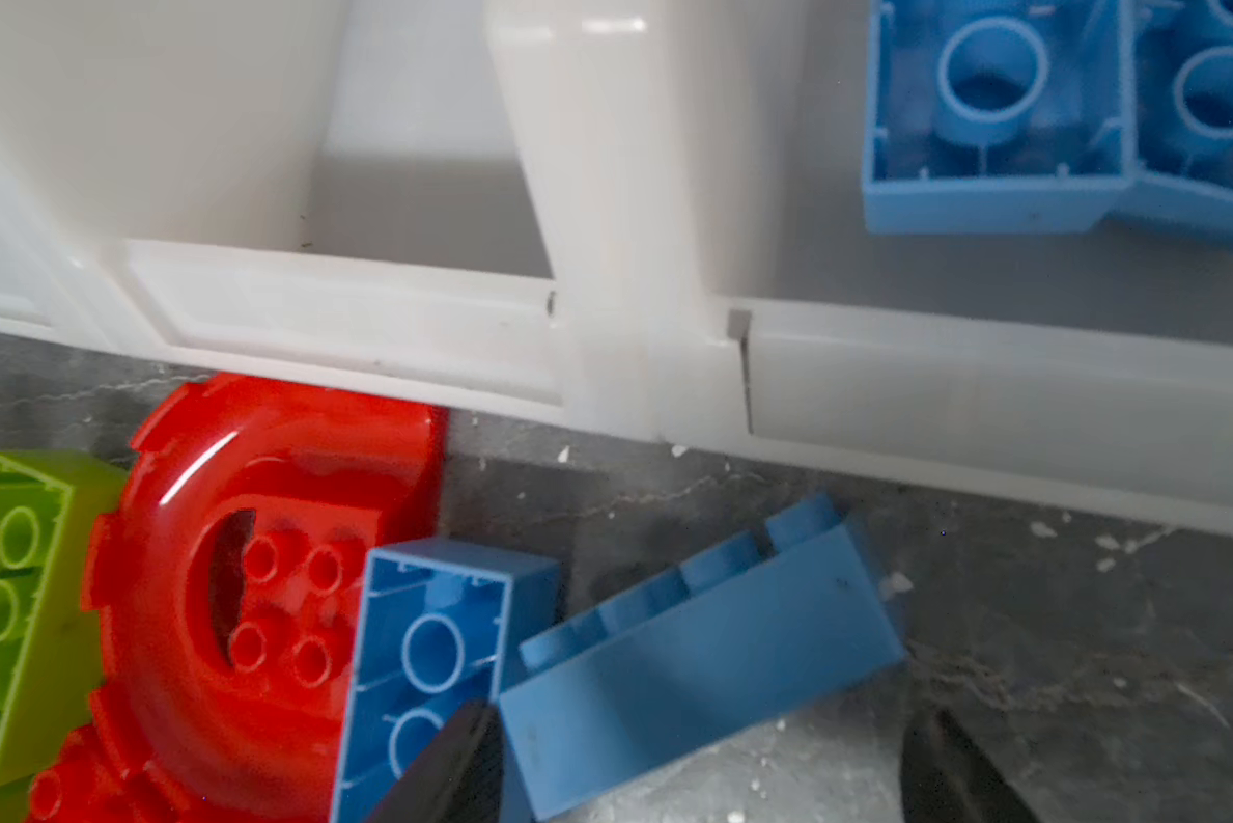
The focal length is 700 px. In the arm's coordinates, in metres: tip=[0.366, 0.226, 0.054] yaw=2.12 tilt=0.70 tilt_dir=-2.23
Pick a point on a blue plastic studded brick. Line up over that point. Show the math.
Blue plastic studded brick: at (730, 640)
Going straight down, the gripper lands at: (723, 706)
Gap right in the image: about 0.001 m
Gap up in the image: about 0.009 m
Image right, in the arm's axes = (cos(yaw), sin(yaw)) = (cos(2.12), sin(2.12)) = (-0.522, 0.853)
Image up, in the arm's axes = (-sin(yaw), cos(yaw)) = (-0.853, -0.522)
Move = gap right * image right + gap up * image up = 0.001 * (-0.522, 0.853) + 0.009 * (-0.853, -0.522) = (-0.008, -0.004) m
Target = tip + move = (0.366, 0.226) + (-0.008, -0.004) = (0.358, 0.222) m
Distance to move = sqrt((-0.008)^2 + (-0.004)^2) = 0.009 m
Lined up before the move (within 0.02 m)? 0.009 < 0.02, so yes
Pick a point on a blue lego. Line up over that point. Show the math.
Blue lego: at (1000, 79)
Going straight down, the gripper lands at: (723, 706)
Gap right in the image: about 0.043 m
Gap up in the image: about 0.080 m
Image right, in the arm's axes = (cos(yaw), sin(yaw)) = (cos(2.12), sin(2.12)) = (-0.522, 0.853)
Image up, in the arm's axes = (-sin(yaw), cos(yaw)) = (-0.853, -0.522)
Move = gap right * image right + gap up * image up = 0.043 * (-0.522, 0.853) + 0.080 * (-0.853, -0.522) = (-0.091, -0.005) m
Target = tip + move = (0.366, 0.226) + (-0.091, -0.005) = (0.275, 0.221) m
Distance to move = sqrt((-0.091)^2 + (-0.005)^2) = 0.091 m
Lined up before the move (within 0.02 m)? 0.091 >= 0.02, so no
